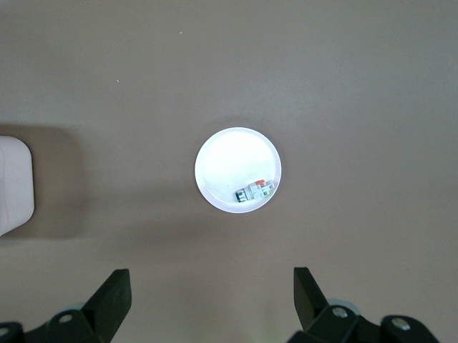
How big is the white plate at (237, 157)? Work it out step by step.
Physical size ≈ 18.3 cm
Opposite edges: (237, 127), (237, 212)
Apparent size = 212 − 127 = 85 px
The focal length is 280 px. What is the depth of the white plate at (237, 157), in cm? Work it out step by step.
Distance = focal length × physical size / apparent size = 280 × 18.3 / 85 = 60.3 cm
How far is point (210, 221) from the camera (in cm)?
62.2
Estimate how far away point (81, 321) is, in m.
0.102
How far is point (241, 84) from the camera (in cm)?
58.4
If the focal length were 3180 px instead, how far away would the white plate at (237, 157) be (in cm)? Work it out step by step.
Distance = focal length × physical size / apparent size = 3180 × 18.3 / 85 = 684.6 cm
